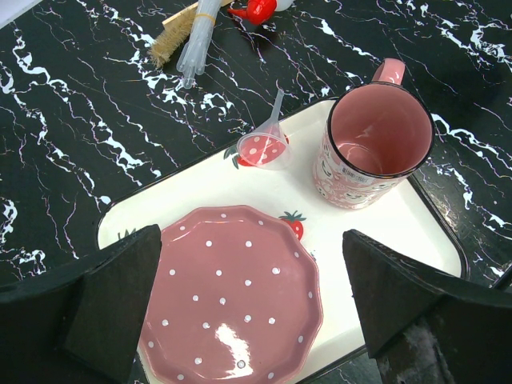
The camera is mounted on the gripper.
The span of the pink cup from edge to edge is 8 centimetres.
The strawberry-print tray at pixel (398,220) has a depth from the camera of 35 centimetres.
The distance between the lens and the pink cup is 31 centimetres.
From one end to the other, the pink cup is roughly 13 centimetres.
